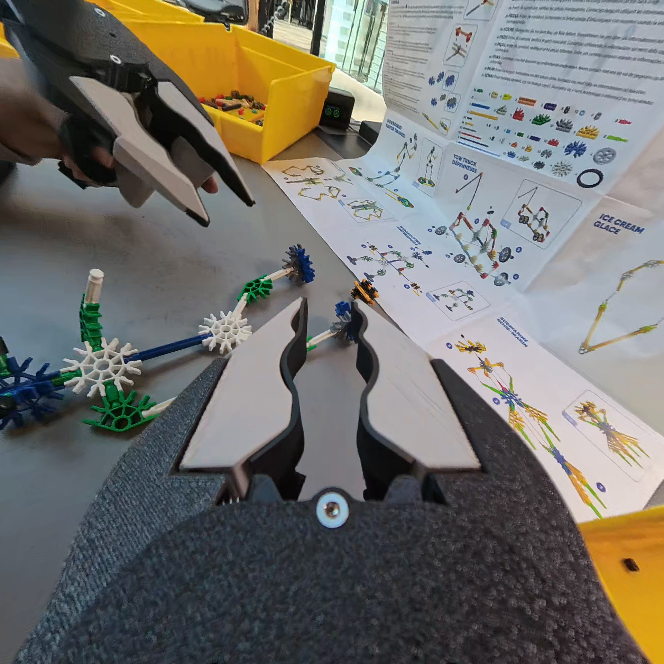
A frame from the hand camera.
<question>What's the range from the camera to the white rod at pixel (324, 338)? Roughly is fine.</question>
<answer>About 23 cm.</answer>
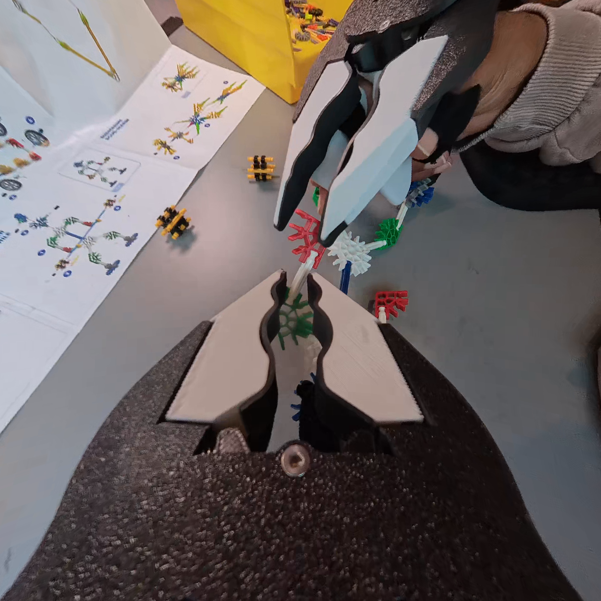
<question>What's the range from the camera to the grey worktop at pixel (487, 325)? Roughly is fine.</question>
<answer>About 20 cm.</answer>
